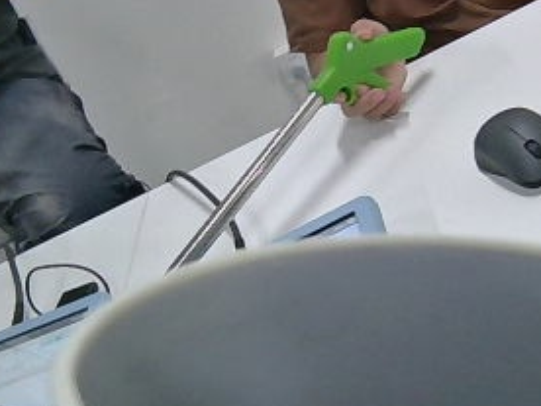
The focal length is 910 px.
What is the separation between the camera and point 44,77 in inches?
59.50

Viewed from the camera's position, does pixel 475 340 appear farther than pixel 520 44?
No

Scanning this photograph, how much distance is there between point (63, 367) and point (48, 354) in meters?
0.819

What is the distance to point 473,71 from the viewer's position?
38.34 inches

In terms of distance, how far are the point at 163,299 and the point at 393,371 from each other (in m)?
0.043

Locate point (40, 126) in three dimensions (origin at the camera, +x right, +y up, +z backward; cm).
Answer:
(-33.8, 11.2, -136.0)

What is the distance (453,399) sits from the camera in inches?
6.25

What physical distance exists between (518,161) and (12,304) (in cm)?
65.0

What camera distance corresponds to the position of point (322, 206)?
92.2cm

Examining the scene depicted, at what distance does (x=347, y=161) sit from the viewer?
966 mm

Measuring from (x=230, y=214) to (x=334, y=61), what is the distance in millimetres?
197

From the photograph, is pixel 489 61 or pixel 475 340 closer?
pixel 475 340

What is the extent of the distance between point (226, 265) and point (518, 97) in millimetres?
787

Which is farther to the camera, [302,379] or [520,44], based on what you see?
[520,44]

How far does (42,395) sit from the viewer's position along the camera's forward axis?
2.825ft

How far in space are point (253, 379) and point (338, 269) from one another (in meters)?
0.025

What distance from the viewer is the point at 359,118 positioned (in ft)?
3.362

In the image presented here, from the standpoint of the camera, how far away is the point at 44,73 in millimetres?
1521

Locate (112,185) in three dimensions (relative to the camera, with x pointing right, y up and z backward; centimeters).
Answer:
(-22.2, 2.5, -129.7)

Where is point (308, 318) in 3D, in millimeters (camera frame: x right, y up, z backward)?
(7, -20, -158)

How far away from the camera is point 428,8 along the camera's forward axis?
1223mm
